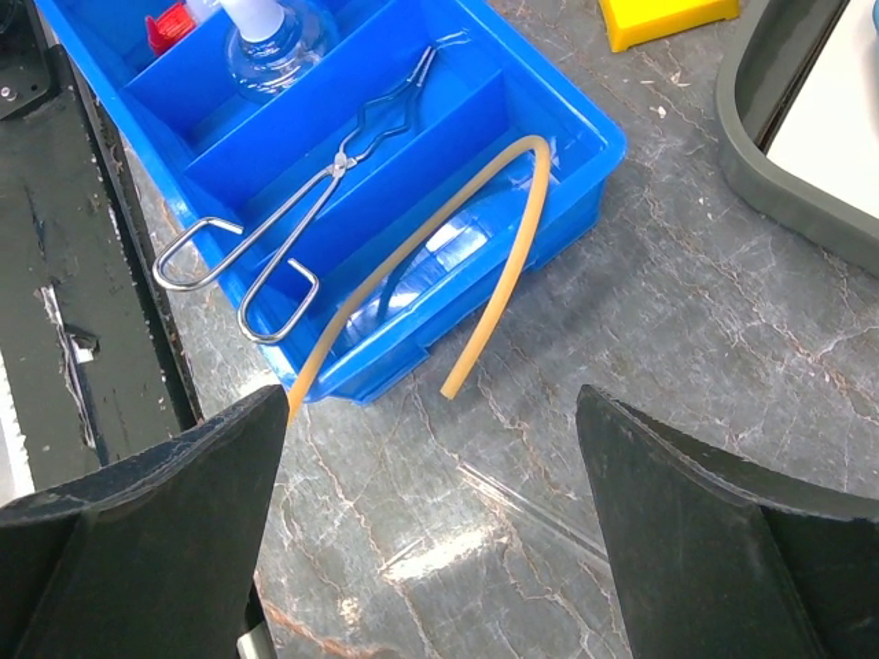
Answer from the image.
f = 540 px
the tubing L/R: Right
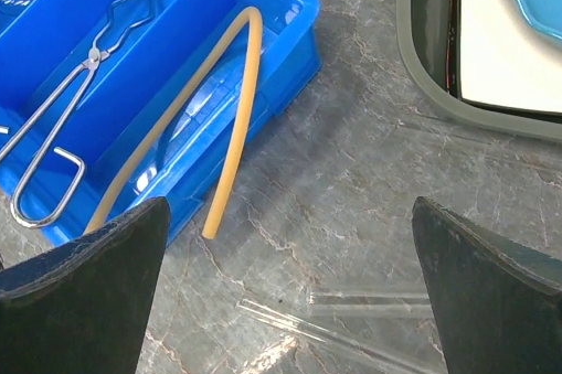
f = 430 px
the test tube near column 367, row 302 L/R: Right
